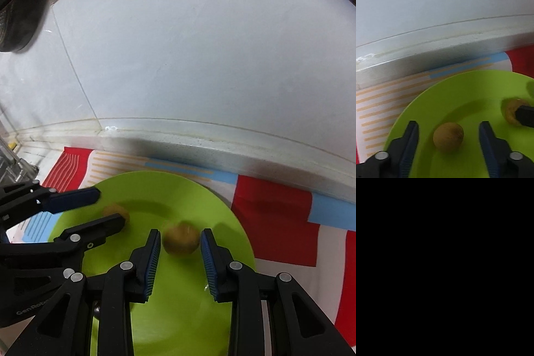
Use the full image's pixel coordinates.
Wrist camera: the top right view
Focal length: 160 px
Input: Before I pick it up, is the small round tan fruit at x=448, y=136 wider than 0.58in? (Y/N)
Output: Y.
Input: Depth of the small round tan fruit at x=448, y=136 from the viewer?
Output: 0.129m.
